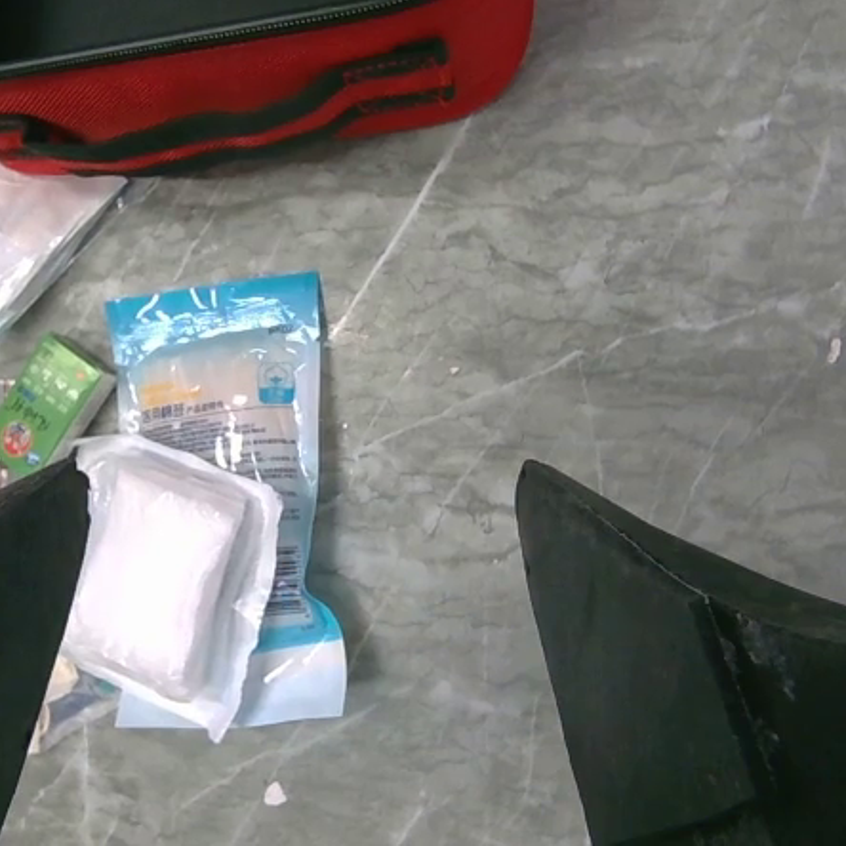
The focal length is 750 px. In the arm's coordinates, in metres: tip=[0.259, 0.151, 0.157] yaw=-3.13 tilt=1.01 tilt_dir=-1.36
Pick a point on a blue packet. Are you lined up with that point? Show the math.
Blue packet: pixel (218, 361)
Where the gripper would land, going straight down: (432, 471)
Gap right in the image ≈ -0.086 m
Gap up in the image ≈ 0.045 m
Image right, in the arm's axes = (cos(yaw), sin(yaw)) = (cos(-3.13), sin(-3.13)) = (-1.000, -0.012)
Image up, in the arm's axes = (-sin(yaw), cos(yaw)) = (0.012, -1.000)
Move = gap right × image right + gap up × image up = -0.086 × (-1.000, -0.012) + 0.045 × (0.012, -1.000) = (0.087, -0.044) m
Goal = tip + move = (0.259, 0.151) + (0.087, -0.044) = (0.346, 0.107) m
Distance to move = √(0.087² + (-0.044)²) = 0.097 m
Lined up (within 0.02 m)? 0.097 ≥ 0.02, so no
